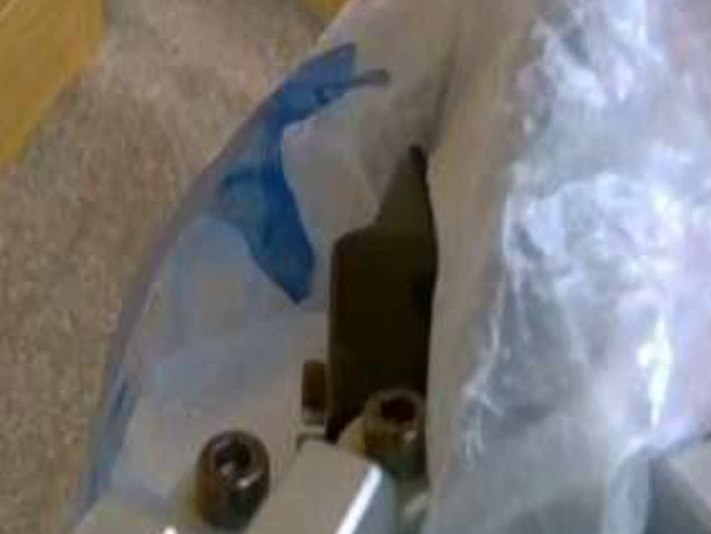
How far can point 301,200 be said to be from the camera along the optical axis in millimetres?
145

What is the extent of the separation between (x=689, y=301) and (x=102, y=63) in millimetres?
404

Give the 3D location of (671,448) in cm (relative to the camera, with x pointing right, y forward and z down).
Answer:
(3.6, 9.3, 1.5)

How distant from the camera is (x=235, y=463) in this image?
0.099 metres

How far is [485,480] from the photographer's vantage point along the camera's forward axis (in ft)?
0.301

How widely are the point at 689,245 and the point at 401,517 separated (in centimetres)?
4.1

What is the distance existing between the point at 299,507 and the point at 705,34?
6.3 centimetres

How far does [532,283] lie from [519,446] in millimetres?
14

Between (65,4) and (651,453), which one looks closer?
(651,453)

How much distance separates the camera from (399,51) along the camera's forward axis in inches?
5.70

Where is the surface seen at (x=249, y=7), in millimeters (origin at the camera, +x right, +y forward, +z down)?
(-62, 479, -114)

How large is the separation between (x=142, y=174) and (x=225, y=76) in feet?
0.214

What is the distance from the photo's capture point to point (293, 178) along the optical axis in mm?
148

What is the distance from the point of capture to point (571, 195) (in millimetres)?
93

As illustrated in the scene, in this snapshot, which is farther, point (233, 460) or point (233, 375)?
point (233, 375)

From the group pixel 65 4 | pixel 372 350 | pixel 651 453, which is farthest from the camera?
pixel 65 4

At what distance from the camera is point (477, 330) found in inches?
3.62

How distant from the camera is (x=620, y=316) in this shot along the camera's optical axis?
3.64 inches

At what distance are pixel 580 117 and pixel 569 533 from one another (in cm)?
3.5

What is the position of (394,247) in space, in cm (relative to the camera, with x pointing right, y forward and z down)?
(0.6, 11.6, -0.2)

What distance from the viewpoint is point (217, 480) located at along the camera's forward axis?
9.6 cm

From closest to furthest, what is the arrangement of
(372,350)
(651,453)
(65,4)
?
(651,453)
(372,350)
(65,4)
